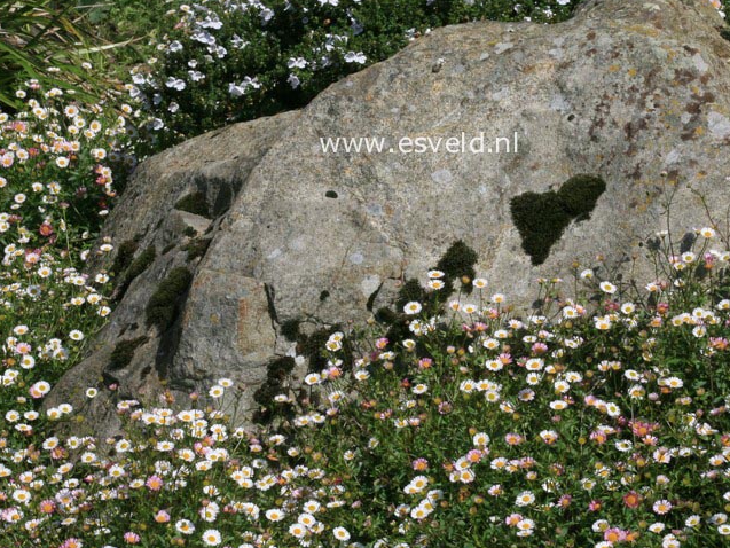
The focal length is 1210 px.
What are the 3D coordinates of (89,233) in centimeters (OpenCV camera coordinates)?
(-148, -22, 668)

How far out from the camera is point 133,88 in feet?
23.5

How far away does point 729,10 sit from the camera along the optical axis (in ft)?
23.1

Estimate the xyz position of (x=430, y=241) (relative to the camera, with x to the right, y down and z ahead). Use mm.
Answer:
(272, -136, 5003)

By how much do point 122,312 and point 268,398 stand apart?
38.8 inches

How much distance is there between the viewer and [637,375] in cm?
415

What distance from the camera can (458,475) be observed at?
3802mm

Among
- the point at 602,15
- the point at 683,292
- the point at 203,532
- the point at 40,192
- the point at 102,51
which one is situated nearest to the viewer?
the point at 203,532

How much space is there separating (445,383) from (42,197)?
309cm

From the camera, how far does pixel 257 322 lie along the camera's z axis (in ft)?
16.0

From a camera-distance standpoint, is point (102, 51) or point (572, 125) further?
point (102, 51)

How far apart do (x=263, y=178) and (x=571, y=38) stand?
1.51 metres

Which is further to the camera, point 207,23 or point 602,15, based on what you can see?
point 207,23

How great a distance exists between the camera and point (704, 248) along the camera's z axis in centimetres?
474

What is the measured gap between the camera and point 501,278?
193 inches

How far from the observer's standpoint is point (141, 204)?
239 inches

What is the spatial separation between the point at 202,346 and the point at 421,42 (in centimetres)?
184

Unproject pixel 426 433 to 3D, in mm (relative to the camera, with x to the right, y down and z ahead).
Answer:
(210, 542, 4084)

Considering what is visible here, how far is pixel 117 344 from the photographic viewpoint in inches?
202

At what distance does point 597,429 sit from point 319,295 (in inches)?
54.8

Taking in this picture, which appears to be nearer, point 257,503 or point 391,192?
point 257,503

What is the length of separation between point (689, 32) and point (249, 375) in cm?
252

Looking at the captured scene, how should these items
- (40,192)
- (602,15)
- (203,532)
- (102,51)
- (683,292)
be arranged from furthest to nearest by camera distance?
1. (102,51)
2. (40,192)
3. (602,15)
4. (683,292)
5. (203,532)
